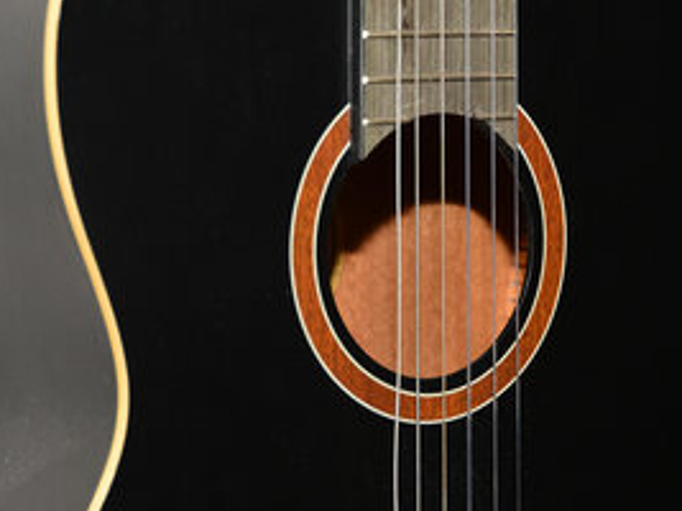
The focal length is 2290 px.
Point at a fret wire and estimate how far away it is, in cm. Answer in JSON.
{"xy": [440, 77], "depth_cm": 86.7}
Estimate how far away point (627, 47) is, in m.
0.91
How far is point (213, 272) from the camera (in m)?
0.83
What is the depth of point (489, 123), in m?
0.88
